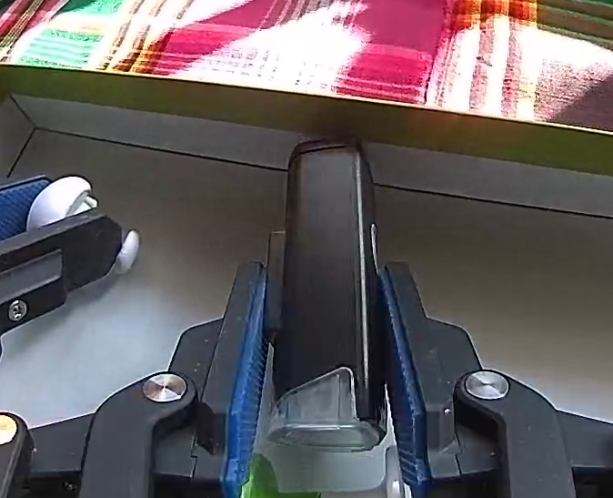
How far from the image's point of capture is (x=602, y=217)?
13.3 cm

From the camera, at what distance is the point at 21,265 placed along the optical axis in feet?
0.38

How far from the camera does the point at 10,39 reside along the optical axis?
0.21m

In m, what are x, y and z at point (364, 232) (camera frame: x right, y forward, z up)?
(0.012, 0.112, 0.003)

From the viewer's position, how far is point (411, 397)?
8.2 cm

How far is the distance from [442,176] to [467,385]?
0.07 meters

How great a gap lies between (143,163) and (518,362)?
11.9 cm

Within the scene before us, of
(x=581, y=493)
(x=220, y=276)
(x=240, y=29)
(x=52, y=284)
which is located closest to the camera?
(x=581, y=493)

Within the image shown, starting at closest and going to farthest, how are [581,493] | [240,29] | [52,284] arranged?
[581,493]
[52,284]
[240,29]

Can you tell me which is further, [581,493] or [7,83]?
[7,83]

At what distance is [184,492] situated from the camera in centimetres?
7.3

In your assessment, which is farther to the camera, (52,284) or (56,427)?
(52,284)

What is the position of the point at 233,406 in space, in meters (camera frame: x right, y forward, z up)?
(-0.011, 0.082, -0.024)

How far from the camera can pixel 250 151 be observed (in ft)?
0.49

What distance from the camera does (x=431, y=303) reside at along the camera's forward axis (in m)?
0.13

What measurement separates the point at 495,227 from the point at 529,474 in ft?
0.28

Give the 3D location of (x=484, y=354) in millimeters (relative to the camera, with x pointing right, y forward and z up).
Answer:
(41, 127, -26)

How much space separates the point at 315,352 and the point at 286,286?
0.054ft

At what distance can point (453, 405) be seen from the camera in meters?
0.08

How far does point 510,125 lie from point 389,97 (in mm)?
59

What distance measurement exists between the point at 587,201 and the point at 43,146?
0.551 feet

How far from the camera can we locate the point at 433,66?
168 millimetres

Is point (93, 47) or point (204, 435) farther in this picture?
point (93, 47)
